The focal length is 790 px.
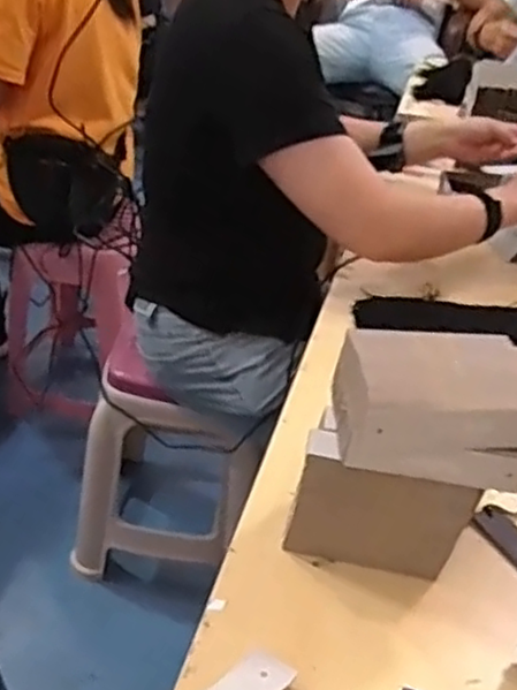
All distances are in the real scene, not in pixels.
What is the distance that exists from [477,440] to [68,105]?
3.731 feet

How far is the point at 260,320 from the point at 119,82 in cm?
61.1

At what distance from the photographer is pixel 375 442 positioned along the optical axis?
0.550m

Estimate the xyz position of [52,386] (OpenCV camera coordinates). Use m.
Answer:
(-0.500, 0.102, 1.880)

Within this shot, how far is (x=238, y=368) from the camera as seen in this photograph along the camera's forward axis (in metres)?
1.151

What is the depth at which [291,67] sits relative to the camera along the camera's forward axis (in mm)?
1107

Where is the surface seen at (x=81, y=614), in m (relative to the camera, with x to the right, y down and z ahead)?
(-0.332, 0.506, 1.405)

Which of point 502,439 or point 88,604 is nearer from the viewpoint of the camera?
point 502,439

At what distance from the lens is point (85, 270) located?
1.547m

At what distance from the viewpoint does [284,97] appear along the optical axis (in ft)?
3.687

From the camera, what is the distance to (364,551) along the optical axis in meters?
0.630

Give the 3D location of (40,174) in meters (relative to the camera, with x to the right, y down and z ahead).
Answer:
(-0.406, -0.311, 1.494)

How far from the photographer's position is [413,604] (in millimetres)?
602

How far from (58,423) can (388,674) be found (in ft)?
4.277

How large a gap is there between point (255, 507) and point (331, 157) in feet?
1.437

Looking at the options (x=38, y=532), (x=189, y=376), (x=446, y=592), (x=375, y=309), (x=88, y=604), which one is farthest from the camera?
(x=38, y=532)

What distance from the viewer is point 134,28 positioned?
1555mm

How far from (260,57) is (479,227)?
358mm

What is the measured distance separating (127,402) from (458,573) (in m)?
0.774

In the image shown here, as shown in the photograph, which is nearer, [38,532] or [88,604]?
[88,604]

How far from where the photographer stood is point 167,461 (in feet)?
5.697

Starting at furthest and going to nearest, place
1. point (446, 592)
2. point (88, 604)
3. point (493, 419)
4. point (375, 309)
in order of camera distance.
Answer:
point (88, 604) > point (375, 309) > point (446, 592) > point (493, 419)
